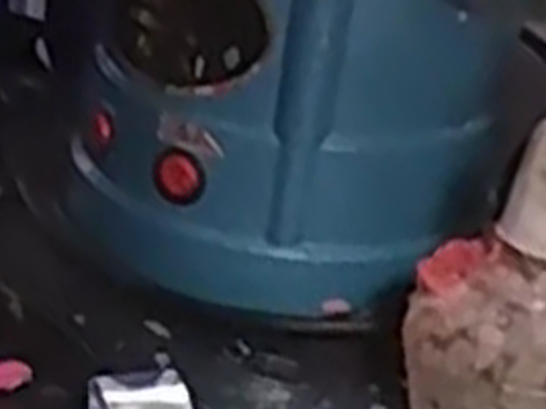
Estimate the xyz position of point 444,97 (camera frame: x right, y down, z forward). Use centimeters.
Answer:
(6.1, -3.8, 59.6)

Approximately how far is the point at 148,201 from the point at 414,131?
101mm

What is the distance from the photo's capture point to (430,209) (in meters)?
0.612

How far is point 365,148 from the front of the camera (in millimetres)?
591

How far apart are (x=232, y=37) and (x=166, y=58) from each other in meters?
0.033

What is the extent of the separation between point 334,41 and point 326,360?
0.118 m

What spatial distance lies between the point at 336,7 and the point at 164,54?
0.070 m

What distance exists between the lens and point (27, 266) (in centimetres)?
61.9

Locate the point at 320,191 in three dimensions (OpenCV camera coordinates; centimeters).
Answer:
(1.7, -0.5, 59.2)

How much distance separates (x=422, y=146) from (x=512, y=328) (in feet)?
0.339

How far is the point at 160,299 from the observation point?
60.0cm

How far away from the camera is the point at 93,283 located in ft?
2.001

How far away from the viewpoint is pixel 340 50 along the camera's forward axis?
1.873 ft

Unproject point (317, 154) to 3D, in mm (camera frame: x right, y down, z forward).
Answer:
(16, -18, 585)

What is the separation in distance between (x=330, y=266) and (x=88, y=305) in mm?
91

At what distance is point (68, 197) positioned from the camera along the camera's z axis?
666mm

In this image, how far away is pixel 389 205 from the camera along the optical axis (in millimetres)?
603

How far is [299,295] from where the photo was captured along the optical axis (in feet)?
1.969
